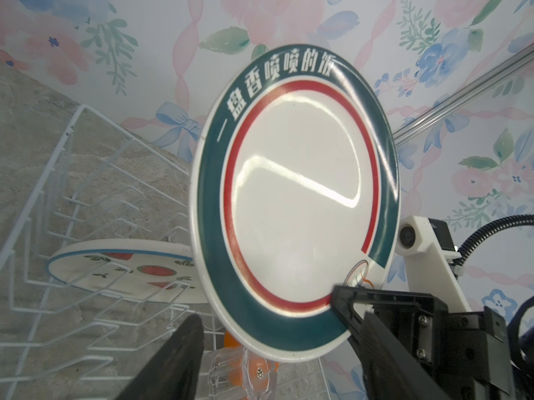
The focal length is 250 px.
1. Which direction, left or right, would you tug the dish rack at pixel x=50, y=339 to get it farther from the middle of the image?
Left
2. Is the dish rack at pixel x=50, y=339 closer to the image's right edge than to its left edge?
No
